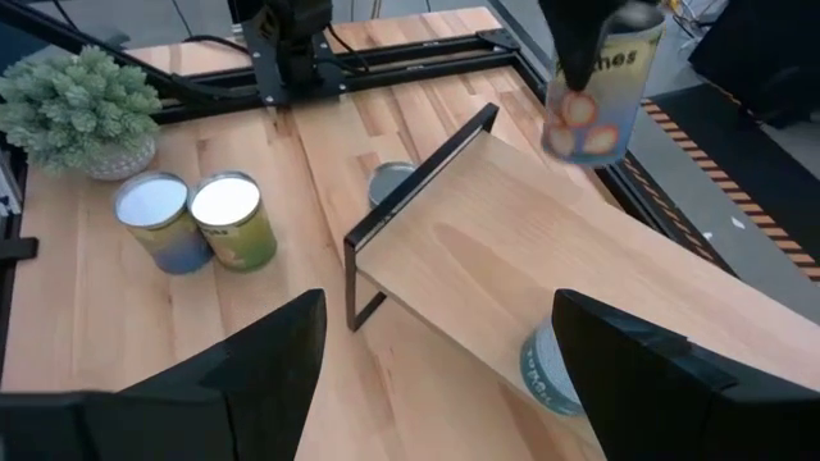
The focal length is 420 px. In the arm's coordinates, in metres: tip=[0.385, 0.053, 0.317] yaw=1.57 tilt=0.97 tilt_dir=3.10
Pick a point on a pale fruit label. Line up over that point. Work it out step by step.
Pale fruit label: pixel (592, 92)
Where the gripper would land: (397, 456)
Gap right in the image ≈ 0.121 m
Gap up in the image ≈ 0.194 m
Image right, in the arm's axes = (cos(yaw), sin(yaw)) = (cos(1.57), sin(1.57)) = (0.001, 1.000)
Image up, in the arm's axes = (-sin(yaw), cos(yaw)) = (-1.000, 0.001)
Move = gap right × image right + gap up × image up = 0.121 × (0.001, 1.000) + 0.194 × (-1.000, 0.001) = (-0.194, 0.121) m
Goal = tip + move = (0.385, 0.053) + (-0.194, 0.121) = (0.191, 0.174) m
Length of the move = √((-0.194)² + 0.121²) = 0.229 m
Lined up before moving (within 0.02 m)? 0.229 ≥ 0.02, so no
